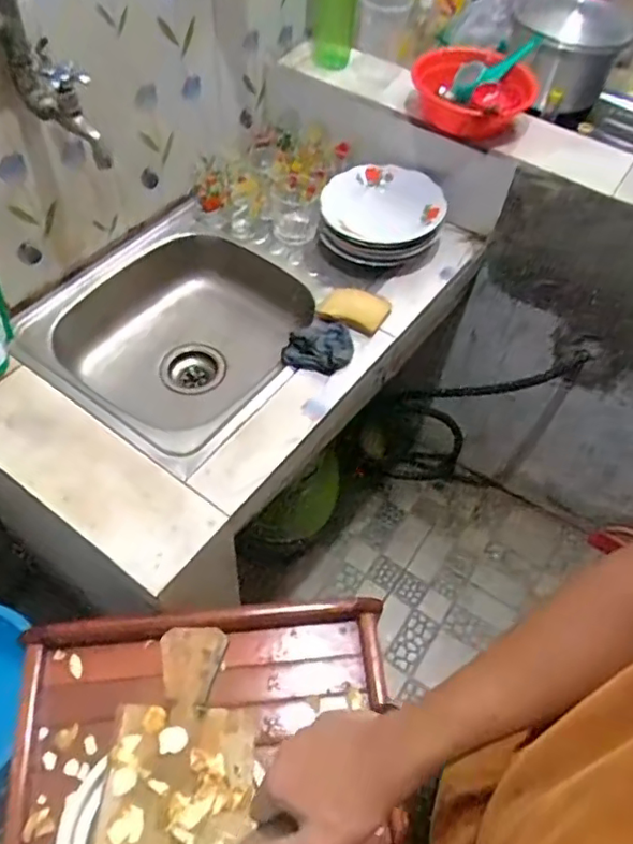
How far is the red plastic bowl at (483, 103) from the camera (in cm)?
109.2
